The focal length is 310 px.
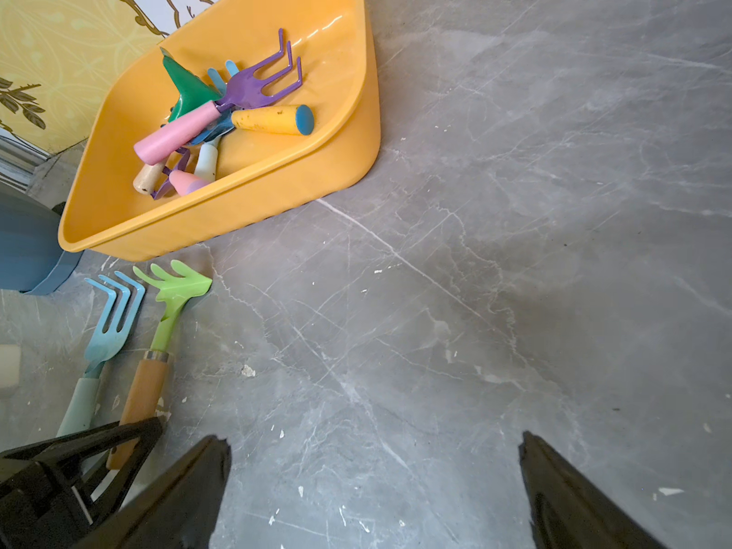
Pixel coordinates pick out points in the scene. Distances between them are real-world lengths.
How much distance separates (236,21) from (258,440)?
0.415 metres

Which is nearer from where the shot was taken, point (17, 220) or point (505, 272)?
point (505, 272)

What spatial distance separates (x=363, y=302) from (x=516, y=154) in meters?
0.149

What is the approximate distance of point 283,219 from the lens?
0.296m

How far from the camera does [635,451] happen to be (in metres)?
0.151

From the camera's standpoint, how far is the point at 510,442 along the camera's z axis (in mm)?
171

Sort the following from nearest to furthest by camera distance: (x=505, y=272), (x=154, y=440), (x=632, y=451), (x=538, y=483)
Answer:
(x=538, y=483), (x=632, y=451), (x=505, y=272), (x=154, y=440)

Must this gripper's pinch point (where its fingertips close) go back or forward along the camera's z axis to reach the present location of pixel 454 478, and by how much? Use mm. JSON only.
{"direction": "forward", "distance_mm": 81}

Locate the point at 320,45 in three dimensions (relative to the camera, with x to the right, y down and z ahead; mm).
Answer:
(-52, -245, 355)

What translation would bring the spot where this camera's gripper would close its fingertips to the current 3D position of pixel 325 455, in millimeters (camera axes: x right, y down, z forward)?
(-27, 63, 113)

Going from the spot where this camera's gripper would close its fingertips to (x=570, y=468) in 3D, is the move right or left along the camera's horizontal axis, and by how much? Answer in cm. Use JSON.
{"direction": "right", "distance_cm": 5.2}

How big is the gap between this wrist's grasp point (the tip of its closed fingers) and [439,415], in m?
0.109

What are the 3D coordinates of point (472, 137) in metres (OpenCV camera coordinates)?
(0.083, -0.099, 0.243)

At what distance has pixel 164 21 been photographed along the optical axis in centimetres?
43.1

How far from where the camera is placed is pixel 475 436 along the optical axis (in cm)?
17.8

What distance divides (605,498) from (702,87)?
0.250m

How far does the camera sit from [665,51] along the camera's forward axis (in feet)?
0.682

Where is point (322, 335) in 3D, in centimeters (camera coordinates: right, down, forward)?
(-3.3, 4.4, 23.8)

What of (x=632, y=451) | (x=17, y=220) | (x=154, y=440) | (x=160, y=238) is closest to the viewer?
(x=632, y=451)

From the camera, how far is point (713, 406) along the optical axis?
0.479 feet

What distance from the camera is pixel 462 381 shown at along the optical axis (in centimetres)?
19.0

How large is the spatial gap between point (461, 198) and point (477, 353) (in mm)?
105

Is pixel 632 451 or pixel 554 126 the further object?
pixel 554 126

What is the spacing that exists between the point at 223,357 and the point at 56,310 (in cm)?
32.9

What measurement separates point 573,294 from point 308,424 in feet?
0.620

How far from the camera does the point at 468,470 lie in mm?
175
